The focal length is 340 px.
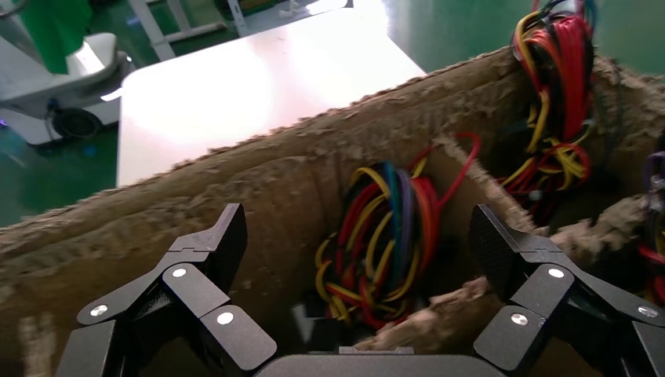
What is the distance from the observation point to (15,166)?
158.1cm

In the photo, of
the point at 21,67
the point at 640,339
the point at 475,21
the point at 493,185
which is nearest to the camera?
the point at 640,339

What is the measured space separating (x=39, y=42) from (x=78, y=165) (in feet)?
1.945

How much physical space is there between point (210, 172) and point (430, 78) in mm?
123

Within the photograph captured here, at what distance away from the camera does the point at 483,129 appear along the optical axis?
0.201 meters

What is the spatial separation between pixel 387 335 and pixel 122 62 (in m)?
1.872

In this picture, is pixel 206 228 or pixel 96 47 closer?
pixel 206 228

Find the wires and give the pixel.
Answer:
[384,236]

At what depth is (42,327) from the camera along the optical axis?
157 millimetres

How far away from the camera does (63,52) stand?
1125 mm

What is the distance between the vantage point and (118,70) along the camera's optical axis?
1.532m

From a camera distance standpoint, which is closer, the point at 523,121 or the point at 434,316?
the point at 434,316

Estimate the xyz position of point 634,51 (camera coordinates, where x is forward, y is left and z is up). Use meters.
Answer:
(1.489, -1.314, 0.619)

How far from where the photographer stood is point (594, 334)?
9.0 cm

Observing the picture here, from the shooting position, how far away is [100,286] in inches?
6.82

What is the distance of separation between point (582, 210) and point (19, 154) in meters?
2.202

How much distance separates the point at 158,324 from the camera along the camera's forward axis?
0.300 ft

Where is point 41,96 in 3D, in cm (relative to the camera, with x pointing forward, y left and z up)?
(141.2, 122.1, 40.1)
